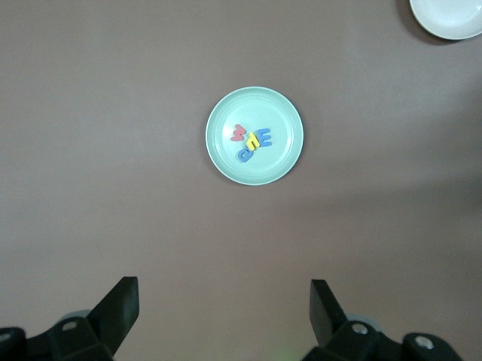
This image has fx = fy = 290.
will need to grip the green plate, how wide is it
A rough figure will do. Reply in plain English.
199 mm, roughly.
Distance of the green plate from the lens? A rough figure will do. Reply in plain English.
About 609 mm from the camera.
